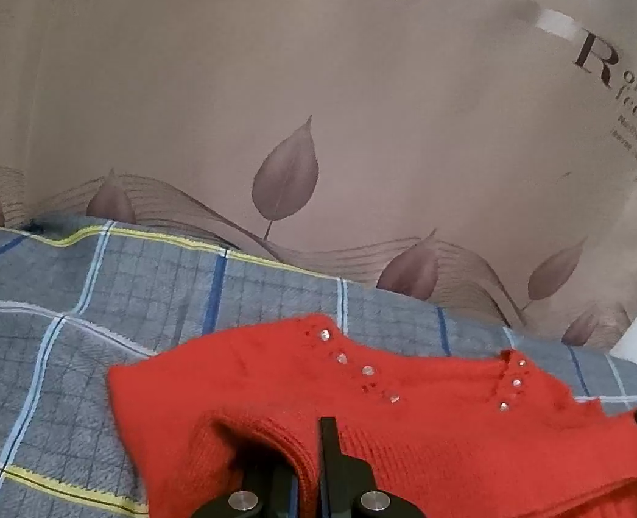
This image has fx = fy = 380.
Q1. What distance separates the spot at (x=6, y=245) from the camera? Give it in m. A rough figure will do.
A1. About 0.25 m from the camera.

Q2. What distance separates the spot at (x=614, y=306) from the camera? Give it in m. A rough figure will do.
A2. About 0.39 m from the camera.

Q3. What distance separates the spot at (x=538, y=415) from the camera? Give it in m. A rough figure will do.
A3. About 0.26 m from the camera.

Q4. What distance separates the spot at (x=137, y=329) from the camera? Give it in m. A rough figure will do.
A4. About 0.23 m from the camera.

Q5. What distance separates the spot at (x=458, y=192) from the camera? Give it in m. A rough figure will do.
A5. About 0.31 m from the camera.

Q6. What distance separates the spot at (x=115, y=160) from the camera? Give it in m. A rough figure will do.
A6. About 0.28 m from the camera.

